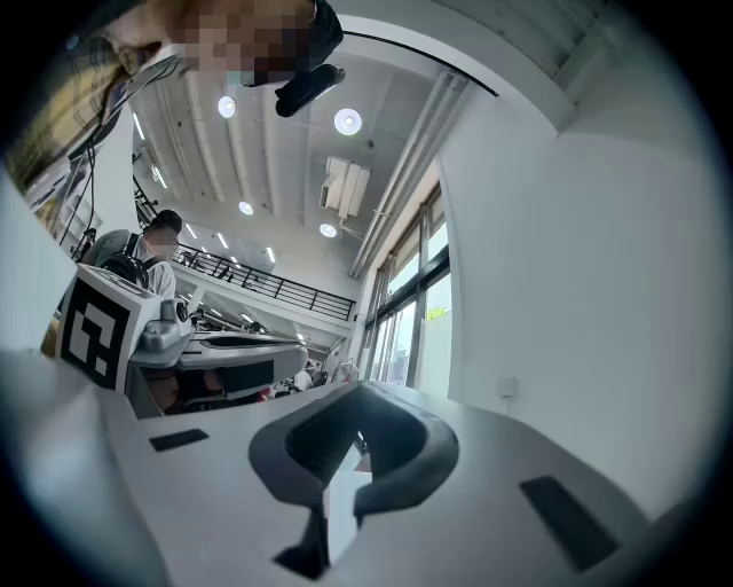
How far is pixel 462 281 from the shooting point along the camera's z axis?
3.716ft

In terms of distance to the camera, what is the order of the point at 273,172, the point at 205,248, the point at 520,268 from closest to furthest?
1. the point at 520,268
2. the point at 273,172
3. the point at 205,248

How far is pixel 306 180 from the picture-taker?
168.93 inches

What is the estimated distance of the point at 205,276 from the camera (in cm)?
414.8

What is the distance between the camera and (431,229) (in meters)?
2.758

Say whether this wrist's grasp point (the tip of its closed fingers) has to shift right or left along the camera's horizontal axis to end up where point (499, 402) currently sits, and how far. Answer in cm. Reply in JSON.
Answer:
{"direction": "right", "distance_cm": 61.1}

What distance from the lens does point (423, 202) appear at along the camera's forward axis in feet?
10.571

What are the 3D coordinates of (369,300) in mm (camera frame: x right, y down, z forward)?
(180, 165, 5052)

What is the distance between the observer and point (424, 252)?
2.515m

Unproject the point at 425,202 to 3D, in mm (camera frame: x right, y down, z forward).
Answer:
(1277, -1907, 3194)

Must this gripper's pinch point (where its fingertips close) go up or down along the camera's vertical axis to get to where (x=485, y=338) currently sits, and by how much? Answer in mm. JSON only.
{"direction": "down", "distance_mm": 179}

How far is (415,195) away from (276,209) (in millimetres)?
4585

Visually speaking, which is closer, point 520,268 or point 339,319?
point 520,268

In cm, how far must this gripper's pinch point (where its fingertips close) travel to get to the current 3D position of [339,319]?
530.0

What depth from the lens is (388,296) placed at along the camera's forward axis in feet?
11.170

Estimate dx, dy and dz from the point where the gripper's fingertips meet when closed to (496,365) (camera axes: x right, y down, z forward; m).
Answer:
(0.643, 0.280, 0.569)

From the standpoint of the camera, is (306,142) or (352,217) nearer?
(306,142)

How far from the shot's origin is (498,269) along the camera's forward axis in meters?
0.833

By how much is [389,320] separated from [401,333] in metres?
0.626

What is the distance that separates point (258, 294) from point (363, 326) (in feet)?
10.428

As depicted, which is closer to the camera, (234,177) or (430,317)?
(430,317)

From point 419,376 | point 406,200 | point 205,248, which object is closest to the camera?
point 419,376

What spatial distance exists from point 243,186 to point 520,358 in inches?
273.98

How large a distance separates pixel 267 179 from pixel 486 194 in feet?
19.058

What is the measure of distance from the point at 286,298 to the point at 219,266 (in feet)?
8.621

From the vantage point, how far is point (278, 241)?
210.41 inches

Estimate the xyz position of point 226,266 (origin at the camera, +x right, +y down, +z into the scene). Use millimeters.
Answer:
(-4427, -933, 4721)
